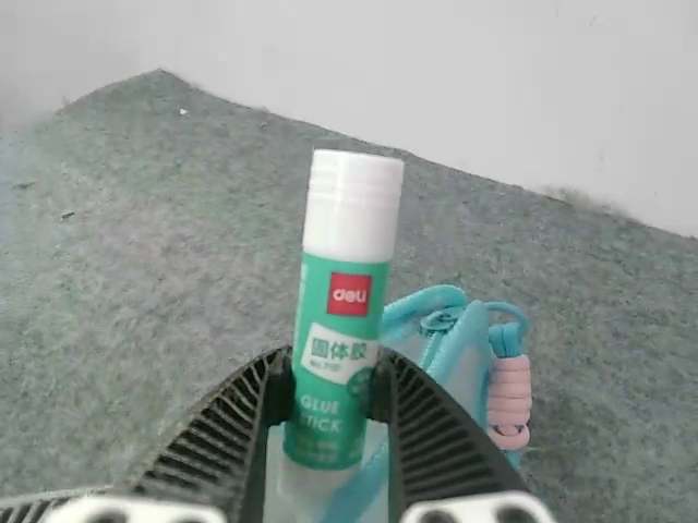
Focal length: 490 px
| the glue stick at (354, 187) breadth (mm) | 21 |
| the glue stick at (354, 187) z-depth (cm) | 11.4 |
